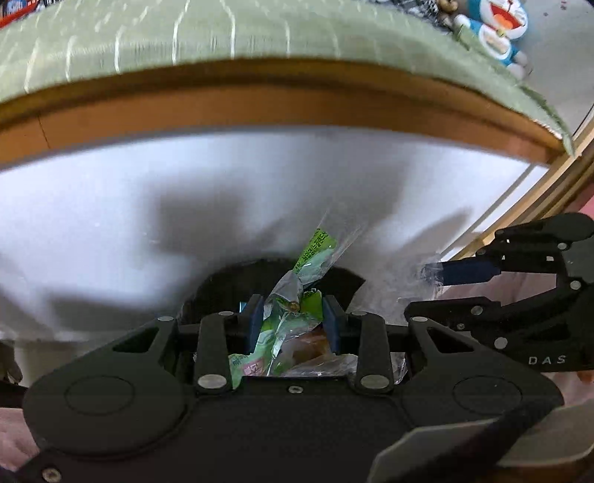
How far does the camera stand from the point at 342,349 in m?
0.099

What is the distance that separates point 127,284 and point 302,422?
1.548 feet

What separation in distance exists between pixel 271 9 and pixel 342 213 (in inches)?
11.09

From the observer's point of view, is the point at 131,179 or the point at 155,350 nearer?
the point at 155,350

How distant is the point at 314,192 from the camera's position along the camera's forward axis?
0.340 m

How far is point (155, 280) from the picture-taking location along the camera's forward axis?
0.426m

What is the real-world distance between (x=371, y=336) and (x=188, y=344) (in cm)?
6.2

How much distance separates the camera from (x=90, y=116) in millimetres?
156

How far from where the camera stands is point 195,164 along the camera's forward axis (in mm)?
257

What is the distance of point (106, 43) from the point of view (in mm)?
115

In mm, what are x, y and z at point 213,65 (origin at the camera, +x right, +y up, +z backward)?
(-49, 102, -141)

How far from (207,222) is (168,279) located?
163 millimetres

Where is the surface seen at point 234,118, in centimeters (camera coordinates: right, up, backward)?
(-4.8, 9.1, -20.3)

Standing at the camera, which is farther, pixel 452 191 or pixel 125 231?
pixel 452 191

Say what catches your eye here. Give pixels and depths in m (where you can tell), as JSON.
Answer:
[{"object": "white sheet", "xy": [148, 207], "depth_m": 0.289}, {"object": "green wrapper", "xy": [293, 297]}]

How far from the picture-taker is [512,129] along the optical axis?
25.7 centimetres

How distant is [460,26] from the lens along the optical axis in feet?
1.325

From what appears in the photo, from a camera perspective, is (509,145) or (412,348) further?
(509,145)
